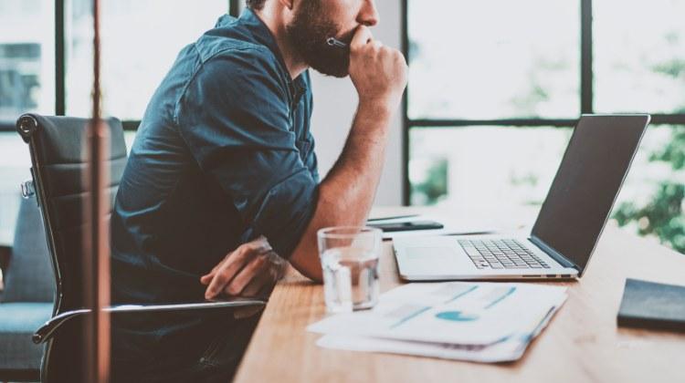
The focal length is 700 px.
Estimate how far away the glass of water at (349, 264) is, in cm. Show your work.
Opposite edges: (347, 227), (347, 312)
True span across the line of sight: about 10.5 cm
Span in the image = 312 - 227 = 85 px
Depth = focal length * true span / span in the image = 700 * 10.5 / 85 = 86.5 cm
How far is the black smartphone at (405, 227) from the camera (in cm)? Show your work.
Opposite edges: (369, 226), (440, 223)
True span across the line of sight: about 16.4 cm
Span in the image = sqrt((440 - 369)^2 + (226 - 223)^2) = 71 px
Depth = focal length * true span / span in the image = 700 * 16.4 / 71 = 161.7 cm
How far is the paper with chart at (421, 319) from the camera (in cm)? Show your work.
Opposite edges: (311, 325), (542, 323)
True span across the line of sight: about 25.6 cm
Span in the image = sqrt((542 - 311)^2 + (325 - 323)^2) = 231 px
Depth = focal length * true span / span in the image = 700 * 25.6 / 231 = 77.6 cm
